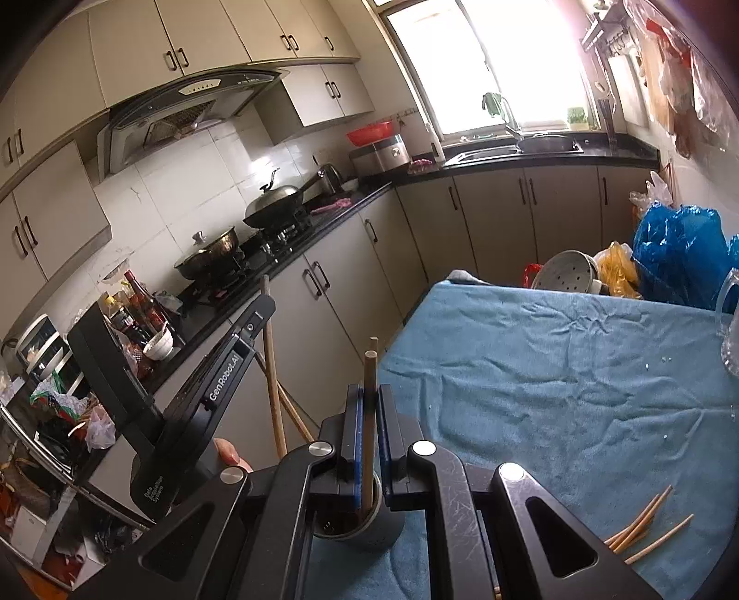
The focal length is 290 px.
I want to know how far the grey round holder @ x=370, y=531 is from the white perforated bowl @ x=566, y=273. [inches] 32.4 in.
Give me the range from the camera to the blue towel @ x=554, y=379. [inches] 12.0 in.
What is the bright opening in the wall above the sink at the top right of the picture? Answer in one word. Window
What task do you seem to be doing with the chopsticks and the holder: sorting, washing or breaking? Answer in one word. Sorting
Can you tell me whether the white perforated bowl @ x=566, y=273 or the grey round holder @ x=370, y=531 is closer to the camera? The grey round holder.
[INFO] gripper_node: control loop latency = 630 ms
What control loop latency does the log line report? The log line reports a control loop latency of 630 ms.
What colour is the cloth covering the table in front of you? The cloth covering the table is blue.
